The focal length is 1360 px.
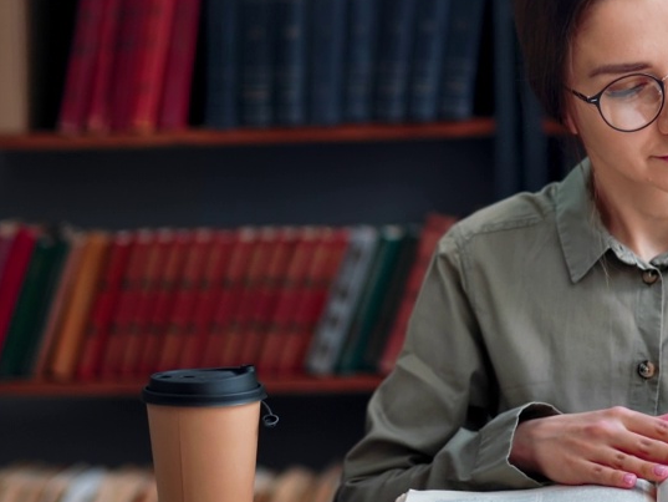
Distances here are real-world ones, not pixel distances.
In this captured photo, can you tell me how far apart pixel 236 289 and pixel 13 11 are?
2.02ft

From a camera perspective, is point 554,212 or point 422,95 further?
point 422,95

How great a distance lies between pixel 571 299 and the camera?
55.0 inches

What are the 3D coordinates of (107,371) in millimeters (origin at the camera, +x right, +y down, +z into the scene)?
(-398, 213, 2423)

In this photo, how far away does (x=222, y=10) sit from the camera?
233 cm

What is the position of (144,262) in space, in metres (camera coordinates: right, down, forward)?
(-0.33, 0.02, 2.41)

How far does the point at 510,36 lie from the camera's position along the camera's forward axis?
223cm

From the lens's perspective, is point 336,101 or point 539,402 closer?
point 539,402

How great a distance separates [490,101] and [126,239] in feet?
2.27

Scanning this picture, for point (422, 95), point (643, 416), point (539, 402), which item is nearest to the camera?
point (643, 416)

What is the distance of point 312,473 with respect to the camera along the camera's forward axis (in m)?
2.59

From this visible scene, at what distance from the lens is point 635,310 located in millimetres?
1374

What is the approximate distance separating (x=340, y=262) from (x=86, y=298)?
460mm

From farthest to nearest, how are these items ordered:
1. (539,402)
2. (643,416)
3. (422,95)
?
(422,95) → (539,402) → (643,416)

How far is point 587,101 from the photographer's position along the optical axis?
1.30m

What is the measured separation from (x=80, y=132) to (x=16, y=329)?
37cm

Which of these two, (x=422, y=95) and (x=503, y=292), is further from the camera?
(x=422, y=95)

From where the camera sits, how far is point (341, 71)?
231 cm

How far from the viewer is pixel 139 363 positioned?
241 centimetres

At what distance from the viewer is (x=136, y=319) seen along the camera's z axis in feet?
7.89

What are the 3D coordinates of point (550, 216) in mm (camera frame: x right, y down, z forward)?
(234, -38, 1455)

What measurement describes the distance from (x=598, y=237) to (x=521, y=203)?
120 millimetres

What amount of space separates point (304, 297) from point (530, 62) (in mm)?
1003
